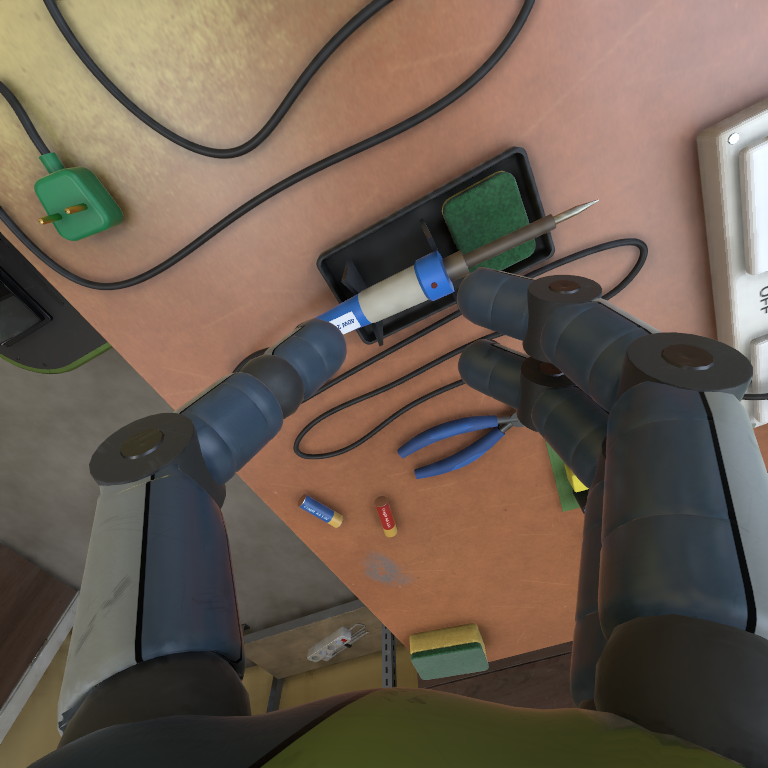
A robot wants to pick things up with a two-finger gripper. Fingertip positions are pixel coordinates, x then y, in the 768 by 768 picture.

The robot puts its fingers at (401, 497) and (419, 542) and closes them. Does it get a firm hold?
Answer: No

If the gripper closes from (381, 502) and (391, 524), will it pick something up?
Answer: No

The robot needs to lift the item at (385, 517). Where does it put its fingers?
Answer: [[370, 516], [403, 510]]

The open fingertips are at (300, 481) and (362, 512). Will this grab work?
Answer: No

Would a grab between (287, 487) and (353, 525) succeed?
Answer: Yes

